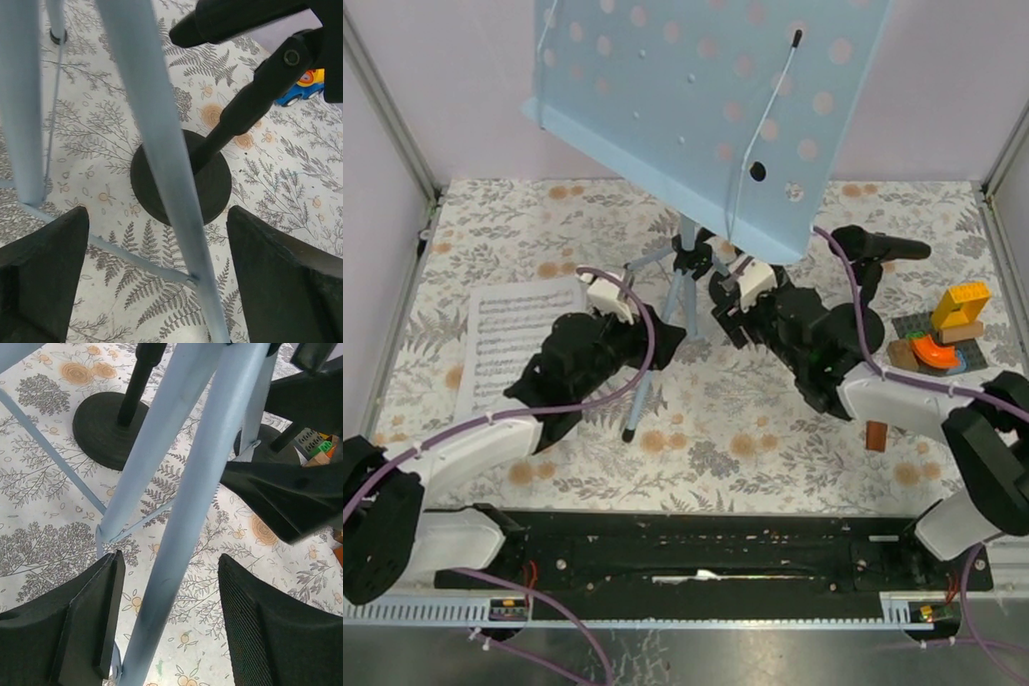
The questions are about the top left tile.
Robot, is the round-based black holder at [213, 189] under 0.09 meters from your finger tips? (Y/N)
N
